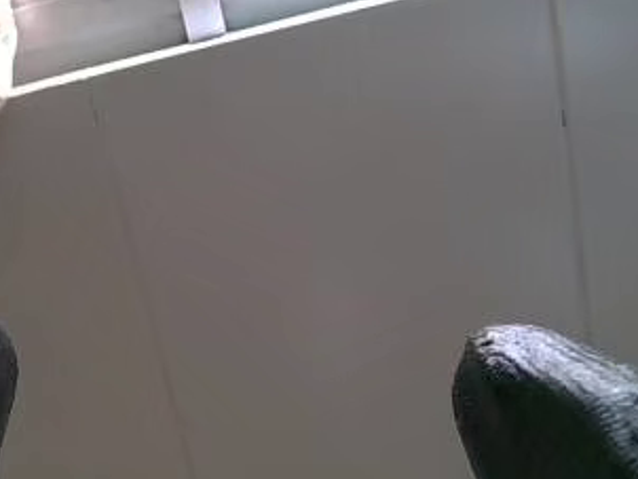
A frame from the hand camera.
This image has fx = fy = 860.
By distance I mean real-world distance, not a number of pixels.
What distance is there between point <271, 89> and point <622, 423>? No need to be exact.
around 295 mm
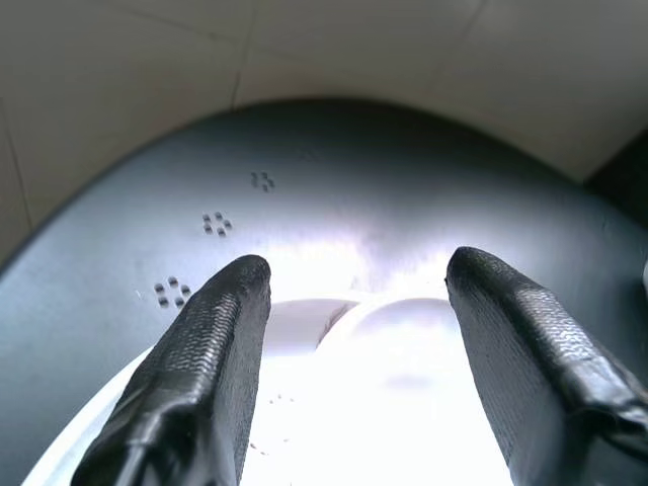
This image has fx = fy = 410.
What distance is there between point <377, 276> and point <246, 274>? No need to be exact.
around 179 mm
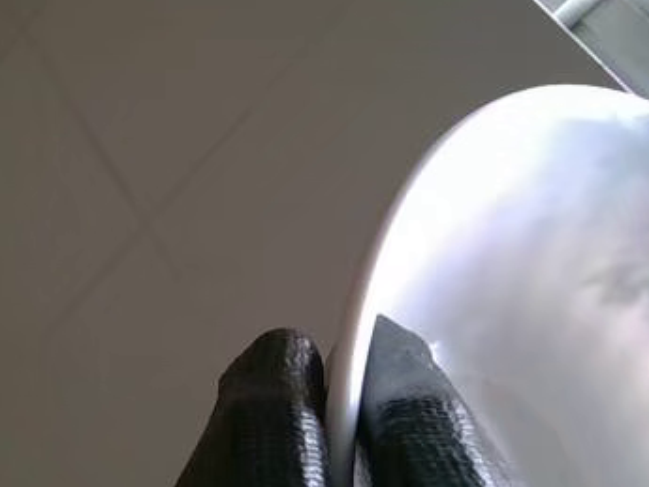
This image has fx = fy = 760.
What distance is there between point <474, 62> and point <412, 36>? No need to be exact.
around 35 mm
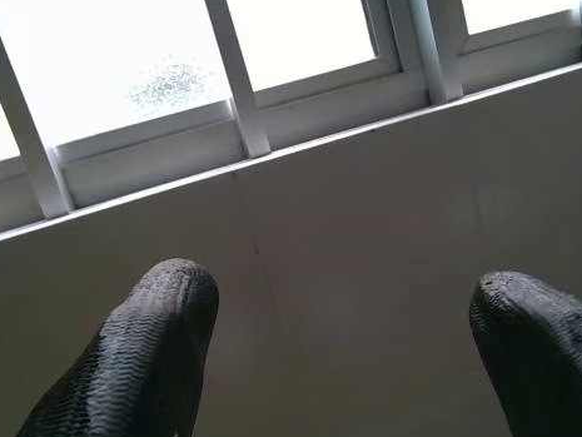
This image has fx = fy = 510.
What distance is there between point <219, 187> and point <247, 224>? No need to be exact.
around 34 mm
